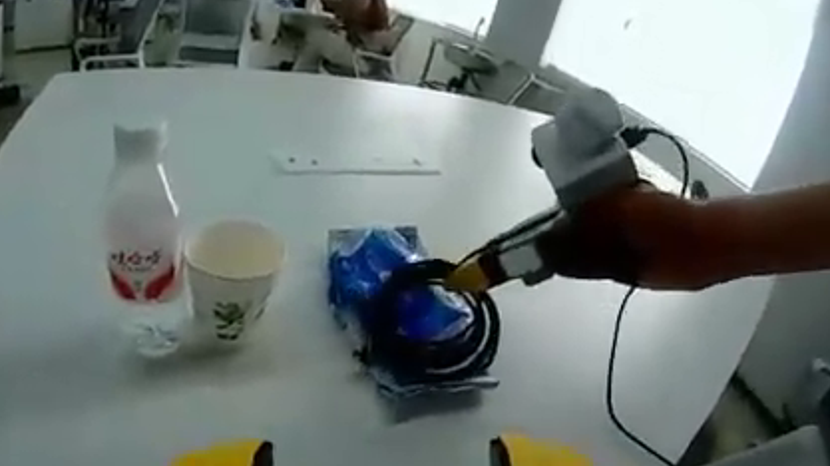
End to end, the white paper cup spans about 3.5 inches.
